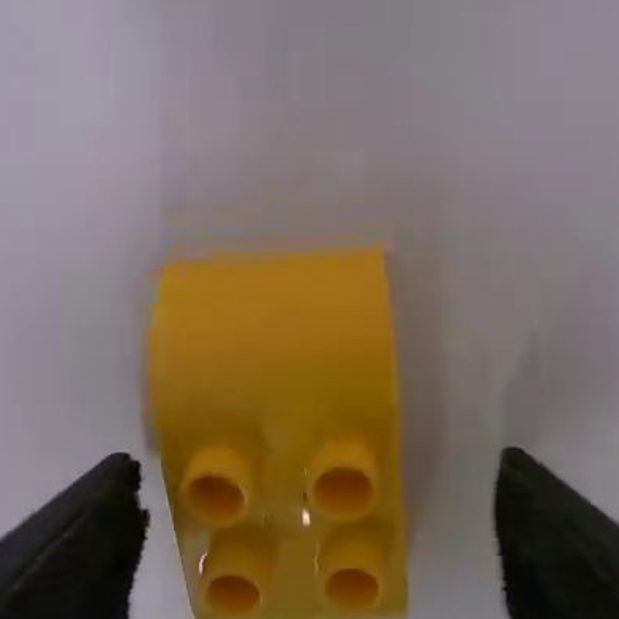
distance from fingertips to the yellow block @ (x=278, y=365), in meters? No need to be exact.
0.03m

